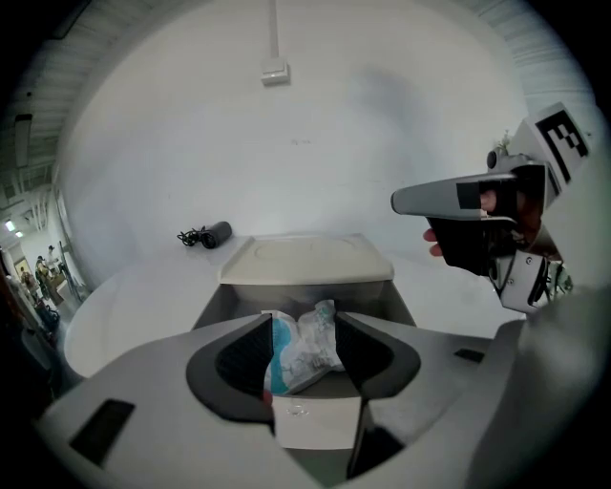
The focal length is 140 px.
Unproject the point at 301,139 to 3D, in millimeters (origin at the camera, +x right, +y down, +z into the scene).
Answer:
(-13, -330, 398)

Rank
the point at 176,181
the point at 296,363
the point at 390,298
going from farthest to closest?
the point at 176,181 > the point at 390,298 > the point at 296,363

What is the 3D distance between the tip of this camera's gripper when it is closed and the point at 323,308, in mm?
84

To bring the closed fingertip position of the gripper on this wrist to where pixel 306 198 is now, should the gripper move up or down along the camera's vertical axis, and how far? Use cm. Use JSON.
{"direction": "up", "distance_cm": 20.9}

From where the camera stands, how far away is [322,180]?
1.481 ft

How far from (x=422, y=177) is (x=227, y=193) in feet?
2.389

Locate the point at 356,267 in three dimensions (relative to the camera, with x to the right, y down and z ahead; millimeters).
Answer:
(69, 32, 187)

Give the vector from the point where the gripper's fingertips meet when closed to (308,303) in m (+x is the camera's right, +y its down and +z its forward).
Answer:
(-0.003, 0.038, 0.103)

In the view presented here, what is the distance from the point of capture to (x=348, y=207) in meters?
0.487

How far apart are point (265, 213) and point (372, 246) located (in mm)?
386

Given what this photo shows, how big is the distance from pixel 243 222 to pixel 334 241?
38.3 centimetres

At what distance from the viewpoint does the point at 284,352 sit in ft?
0.446

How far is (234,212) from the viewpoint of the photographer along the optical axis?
497 millimetres

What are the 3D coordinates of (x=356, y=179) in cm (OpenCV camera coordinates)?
(17.2, -21.9, 44.6)

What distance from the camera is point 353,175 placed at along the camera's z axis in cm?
44.2

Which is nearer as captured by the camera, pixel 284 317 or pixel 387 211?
pixel 284 317

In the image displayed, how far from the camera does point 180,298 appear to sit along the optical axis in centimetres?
28.8

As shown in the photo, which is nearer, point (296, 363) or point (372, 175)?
point (296, 363)

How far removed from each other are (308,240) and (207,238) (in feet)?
1.187

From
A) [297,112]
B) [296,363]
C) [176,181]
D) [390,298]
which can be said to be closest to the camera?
[296,363]

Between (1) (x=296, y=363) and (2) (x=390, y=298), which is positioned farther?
(2) (x=390, y=298)

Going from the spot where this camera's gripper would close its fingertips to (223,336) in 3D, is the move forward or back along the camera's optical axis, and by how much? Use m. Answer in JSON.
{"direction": "back", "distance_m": 0.058}

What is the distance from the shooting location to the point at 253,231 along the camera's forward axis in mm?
527

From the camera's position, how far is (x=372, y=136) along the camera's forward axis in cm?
38.6

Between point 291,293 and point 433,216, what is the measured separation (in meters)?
0.196

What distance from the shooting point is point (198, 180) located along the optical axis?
444mm
